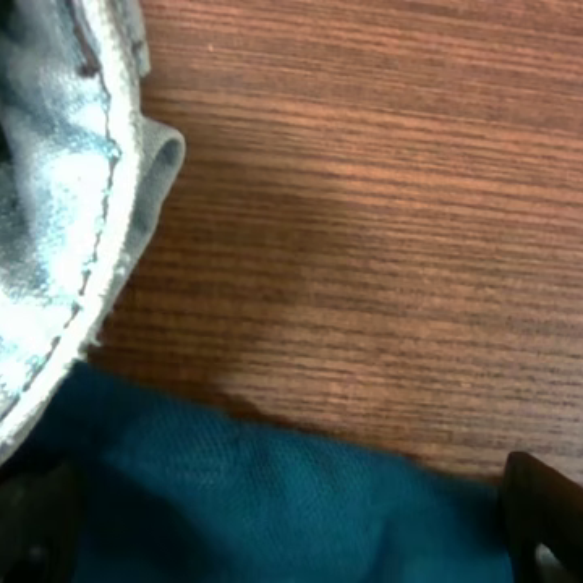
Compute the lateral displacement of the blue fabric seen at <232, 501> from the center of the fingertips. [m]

Left 0.012 metres.

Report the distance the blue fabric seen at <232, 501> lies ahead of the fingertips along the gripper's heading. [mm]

Approx. 5 millimetres.

